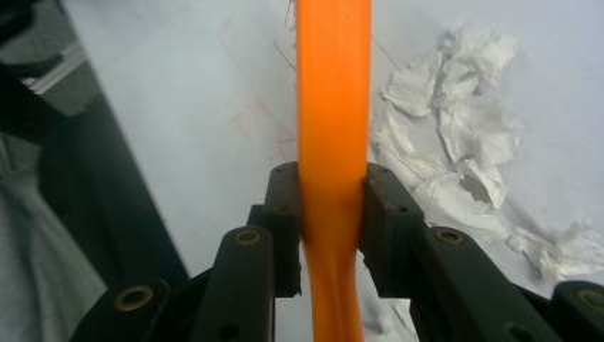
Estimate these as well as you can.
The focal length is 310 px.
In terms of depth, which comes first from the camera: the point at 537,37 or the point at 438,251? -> The point at 438,251.
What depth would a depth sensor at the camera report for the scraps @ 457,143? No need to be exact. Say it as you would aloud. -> Twenty centimetres.
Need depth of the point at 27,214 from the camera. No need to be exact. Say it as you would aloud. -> Thirty-one centimetres.
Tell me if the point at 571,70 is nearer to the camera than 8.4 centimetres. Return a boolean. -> False
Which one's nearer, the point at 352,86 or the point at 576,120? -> The point at 352,86.
